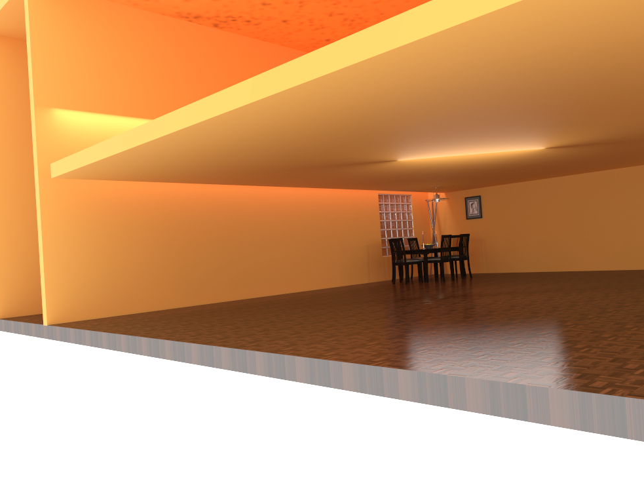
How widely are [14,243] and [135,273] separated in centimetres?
227

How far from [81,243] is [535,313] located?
5425 mm

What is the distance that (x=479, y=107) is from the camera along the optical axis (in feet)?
15.0

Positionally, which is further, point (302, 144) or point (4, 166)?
point (4, 166)

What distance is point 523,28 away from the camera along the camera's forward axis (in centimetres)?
292

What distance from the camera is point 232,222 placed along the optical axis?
8960 mm

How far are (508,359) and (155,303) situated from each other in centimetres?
582

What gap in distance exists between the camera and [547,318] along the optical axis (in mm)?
4670

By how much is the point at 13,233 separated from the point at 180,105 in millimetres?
3146

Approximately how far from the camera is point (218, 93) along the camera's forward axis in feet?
14.0

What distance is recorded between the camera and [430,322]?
4947 mm

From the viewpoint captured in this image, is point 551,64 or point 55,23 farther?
point 55,23

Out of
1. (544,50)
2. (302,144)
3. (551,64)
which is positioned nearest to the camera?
(544,50)

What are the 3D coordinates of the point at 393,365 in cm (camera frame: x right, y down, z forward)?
(40, 69, 325)

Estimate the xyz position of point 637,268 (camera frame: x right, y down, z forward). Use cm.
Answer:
(523, 45, 965)

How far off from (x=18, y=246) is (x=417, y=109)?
22.3 feet

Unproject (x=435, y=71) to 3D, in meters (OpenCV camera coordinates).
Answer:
(0.69, -1.04, 3.54)

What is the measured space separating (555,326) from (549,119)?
2.04m

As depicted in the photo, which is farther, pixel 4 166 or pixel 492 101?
pixel 4 166

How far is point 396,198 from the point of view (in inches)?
466

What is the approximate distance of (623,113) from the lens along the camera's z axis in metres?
5.22

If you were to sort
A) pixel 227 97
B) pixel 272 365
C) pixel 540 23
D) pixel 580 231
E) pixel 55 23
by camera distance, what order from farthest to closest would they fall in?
pixel 580 231 → pixel 55 23 → pixel 227 97 → pixel 272 365 → pixel 540 23

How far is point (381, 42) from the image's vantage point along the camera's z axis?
315cm
